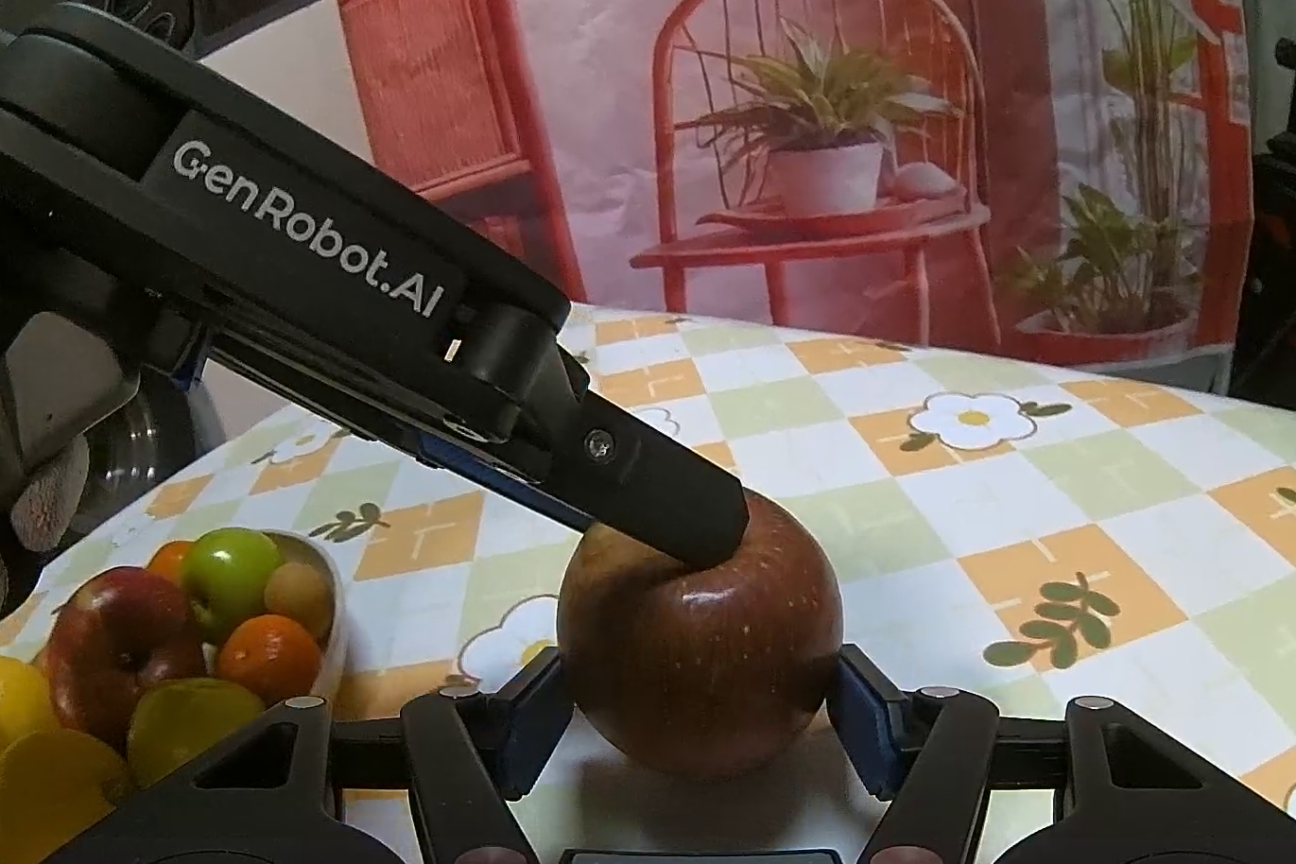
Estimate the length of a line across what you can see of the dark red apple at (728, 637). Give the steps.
Real size ≈ 5.3 cm
Endpoints: (565, 672), (840, 614)
Size in pixels = √((840 − 565)² + (672 − 614)²) = 281 px
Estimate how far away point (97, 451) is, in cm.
91.4
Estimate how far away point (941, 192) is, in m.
0.793
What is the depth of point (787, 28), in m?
0.677
